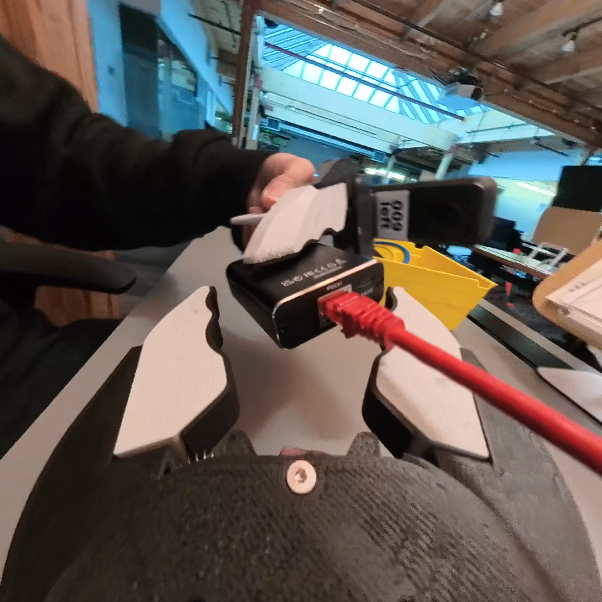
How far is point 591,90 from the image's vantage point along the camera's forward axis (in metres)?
4.36

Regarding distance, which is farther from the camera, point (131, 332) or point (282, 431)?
point (131, 332)

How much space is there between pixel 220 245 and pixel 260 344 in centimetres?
33.6

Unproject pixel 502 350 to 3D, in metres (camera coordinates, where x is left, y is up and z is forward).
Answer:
(-0.347, -0.085, 0.436)

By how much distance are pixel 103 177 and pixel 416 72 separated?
234.70 inches

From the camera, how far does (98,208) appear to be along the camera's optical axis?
25.4cm

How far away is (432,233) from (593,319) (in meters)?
0.30

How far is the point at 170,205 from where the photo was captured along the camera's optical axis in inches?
9.63

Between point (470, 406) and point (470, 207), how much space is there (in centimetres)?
14.6

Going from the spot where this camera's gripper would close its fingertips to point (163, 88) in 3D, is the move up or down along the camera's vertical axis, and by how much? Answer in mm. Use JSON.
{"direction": "up", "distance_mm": 3720}

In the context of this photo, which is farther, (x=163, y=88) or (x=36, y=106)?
(x=163, y=88)

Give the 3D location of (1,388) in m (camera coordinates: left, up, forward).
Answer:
(0.269, -0.078, 0.227)

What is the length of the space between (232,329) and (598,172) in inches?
81.48

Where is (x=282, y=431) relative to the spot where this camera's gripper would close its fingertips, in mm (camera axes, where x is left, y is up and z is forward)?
(15, -112, 56)

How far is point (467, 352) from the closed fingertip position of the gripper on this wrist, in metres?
0.09

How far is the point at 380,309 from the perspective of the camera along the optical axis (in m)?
0.08

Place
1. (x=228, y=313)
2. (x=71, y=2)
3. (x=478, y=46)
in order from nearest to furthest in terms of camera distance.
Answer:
(x=228, y=313) → (x=71, y=2) → (x=478, y=46)

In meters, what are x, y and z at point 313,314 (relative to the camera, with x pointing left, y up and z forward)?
(-0.005, -0.005, 0.094)

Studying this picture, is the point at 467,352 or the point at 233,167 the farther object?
the point at 233,167

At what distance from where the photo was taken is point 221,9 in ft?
14.44

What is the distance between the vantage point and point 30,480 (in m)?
0.14

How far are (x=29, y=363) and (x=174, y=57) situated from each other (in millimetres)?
6556

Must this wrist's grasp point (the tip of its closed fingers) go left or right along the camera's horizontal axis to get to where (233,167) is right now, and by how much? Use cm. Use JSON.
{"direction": "left", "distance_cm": 6.0}

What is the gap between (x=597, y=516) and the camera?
20.3 centimetres

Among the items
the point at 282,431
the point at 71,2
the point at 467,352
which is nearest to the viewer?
the point at 467,352

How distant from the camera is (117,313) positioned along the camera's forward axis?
36.95 inches

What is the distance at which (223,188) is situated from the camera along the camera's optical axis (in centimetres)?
23.0
